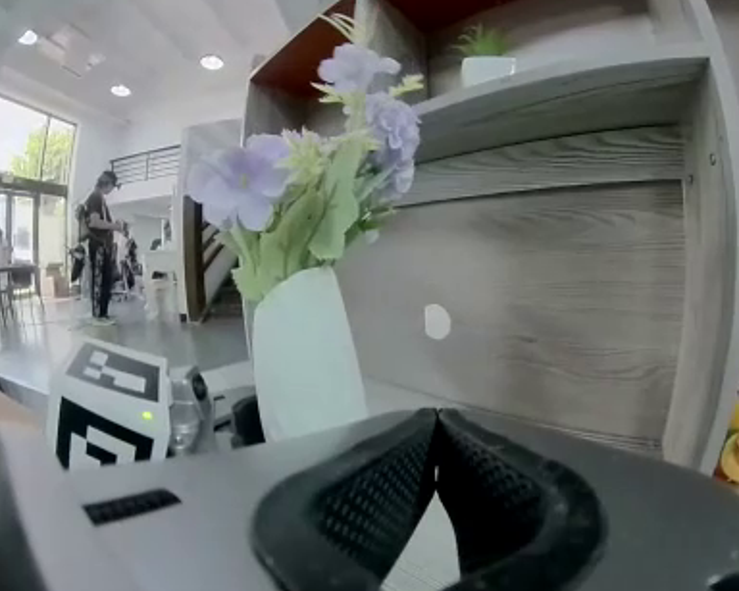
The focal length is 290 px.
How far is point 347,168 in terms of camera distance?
6.01 inches

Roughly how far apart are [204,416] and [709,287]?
0.376m

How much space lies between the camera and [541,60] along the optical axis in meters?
0.235

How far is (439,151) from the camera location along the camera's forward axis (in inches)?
12.29

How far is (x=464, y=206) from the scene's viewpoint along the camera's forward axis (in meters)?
0.338

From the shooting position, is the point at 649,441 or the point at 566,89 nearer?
the point at 566,89

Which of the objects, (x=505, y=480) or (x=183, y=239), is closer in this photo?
(x=505, y=480)

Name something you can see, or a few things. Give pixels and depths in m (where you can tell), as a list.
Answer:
- vase (308, 349): 0.173 m
- person (101, 243)

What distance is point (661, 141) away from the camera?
0.161m

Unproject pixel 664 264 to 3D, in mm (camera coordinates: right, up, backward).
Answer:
(279, 26, -187)

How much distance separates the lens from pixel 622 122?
0.174 m

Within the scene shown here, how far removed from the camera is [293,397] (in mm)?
173

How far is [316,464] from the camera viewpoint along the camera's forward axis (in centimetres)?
7.4

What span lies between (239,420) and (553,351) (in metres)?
0.314

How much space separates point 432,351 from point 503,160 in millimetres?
273

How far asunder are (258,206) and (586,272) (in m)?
0.299

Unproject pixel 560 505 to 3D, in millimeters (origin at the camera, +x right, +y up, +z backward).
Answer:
(39, -48, -47)

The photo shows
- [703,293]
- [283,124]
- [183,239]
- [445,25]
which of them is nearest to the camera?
[703,293]
